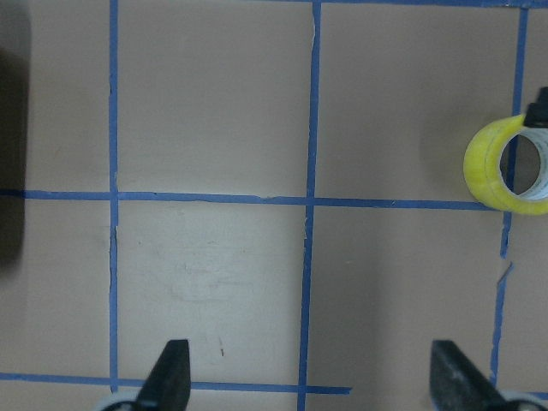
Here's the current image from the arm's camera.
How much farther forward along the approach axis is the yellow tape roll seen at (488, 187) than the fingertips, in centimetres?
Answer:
29.1 centimetres.
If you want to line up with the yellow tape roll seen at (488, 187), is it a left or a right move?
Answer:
Right.
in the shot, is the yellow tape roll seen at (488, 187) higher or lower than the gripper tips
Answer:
Higher.
